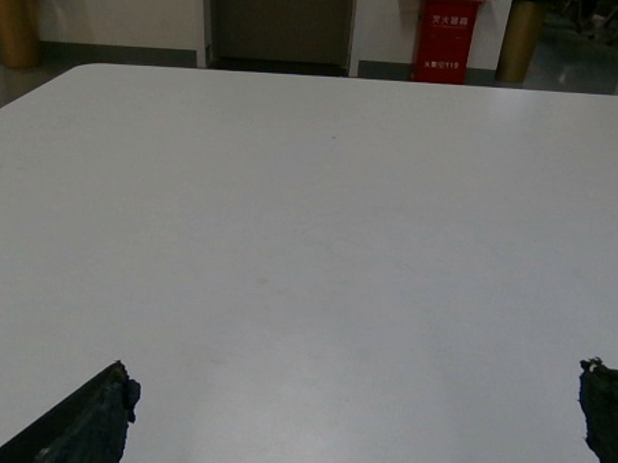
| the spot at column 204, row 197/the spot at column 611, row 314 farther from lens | the spot at column 204, row 197 |
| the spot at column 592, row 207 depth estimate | 38.7cm |
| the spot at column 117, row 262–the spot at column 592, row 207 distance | 31.8cm |
